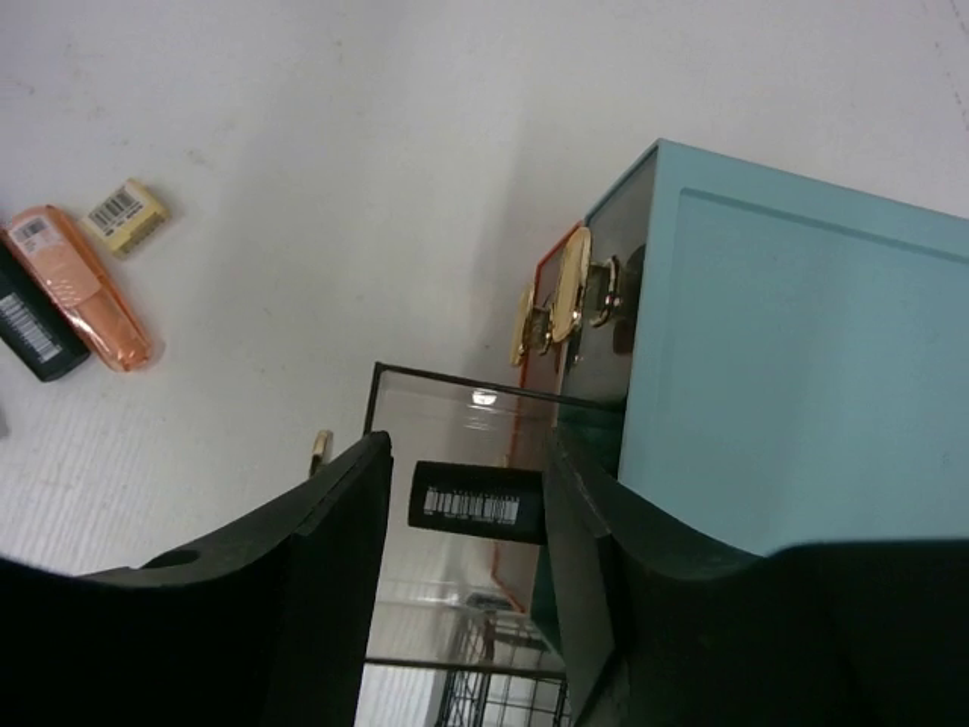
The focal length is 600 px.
Moving forward 3 inches along where it's aimed, does the hand stay short of the bottle at <49, 246>? (Y/N) Y.
Is the bottle at <49, 246> positioned to the left or right of the gripper in this frame? Reply in plain English. Hmm, left.
